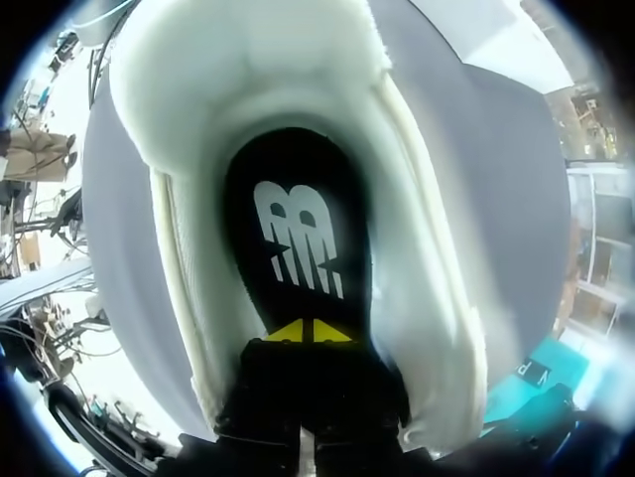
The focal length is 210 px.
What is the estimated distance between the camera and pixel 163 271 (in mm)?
125

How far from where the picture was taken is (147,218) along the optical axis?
0.119 m

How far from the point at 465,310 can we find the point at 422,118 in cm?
15.9

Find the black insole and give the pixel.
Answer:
(299, 220)

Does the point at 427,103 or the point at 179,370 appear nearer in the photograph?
the point at 427,103

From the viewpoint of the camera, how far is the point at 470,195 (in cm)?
12.5

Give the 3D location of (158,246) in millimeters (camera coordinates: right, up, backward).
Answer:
(-110, -4, -122)

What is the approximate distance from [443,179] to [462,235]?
0.045 m

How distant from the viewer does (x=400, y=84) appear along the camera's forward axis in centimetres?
11.2

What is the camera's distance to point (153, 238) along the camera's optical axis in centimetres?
12.1

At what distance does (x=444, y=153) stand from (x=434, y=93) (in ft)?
0.174

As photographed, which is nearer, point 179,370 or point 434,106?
point 434,106

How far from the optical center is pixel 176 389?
142 mm

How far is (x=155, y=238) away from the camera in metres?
0.122

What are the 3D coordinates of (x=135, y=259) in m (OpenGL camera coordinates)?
(-0.140, -0.015, -0.123)

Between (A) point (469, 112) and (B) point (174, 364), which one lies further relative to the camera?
(B) point (174, 364)

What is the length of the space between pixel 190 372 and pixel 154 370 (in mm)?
55

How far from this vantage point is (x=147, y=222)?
0.120 metres
